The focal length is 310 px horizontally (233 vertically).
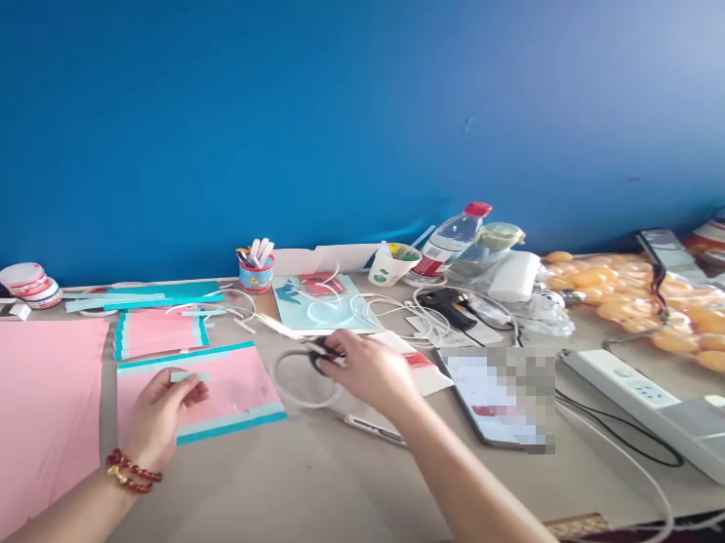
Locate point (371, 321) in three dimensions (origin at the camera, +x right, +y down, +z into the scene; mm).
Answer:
(11, 116, 596)

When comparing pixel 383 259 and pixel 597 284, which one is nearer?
pixel 383 259

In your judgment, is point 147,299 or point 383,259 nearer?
point 147,299

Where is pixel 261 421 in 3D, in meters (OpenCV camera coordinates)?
(-0.121, 0.256, 0.384)

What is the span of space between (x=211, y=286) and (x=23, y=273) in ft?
1.067

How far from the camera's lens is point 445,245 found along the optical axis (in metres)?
0.662

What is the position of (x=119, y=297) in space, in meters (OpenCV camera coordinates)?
(-0.409, 0.067, 0.432)

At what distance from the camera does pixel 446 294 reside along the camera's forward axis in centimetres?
69.5

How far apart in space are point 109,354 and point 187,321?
0.135 meters

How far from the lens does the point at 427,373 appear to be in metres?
0.518

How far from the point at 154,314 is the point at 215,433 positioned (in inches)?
9.82

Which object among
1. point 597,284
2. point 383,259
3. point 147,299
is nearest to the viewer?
point 147,299

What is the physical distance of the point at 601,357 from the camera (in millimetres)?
667

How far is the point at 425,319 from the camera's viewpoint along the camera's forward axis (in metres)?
0.639

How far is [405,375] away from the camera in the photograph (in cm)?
39.0

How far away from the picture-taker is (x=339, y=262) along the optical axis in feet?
2.136

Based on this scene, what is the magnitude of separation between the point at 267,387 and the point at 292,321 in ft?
0.493

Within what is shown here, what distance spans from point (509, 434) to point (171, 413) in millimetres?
418

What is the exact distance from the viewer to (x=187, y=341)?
0.424 metres

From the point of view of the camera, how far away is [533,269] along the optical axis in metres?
0.751

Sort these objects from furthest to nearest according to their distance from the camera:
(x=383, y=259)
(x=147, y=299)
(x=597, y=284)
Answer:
(x=597, y=284), (x=383, y=259), (x=147, y=299)

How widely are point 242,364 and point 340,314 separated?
0.701 ft
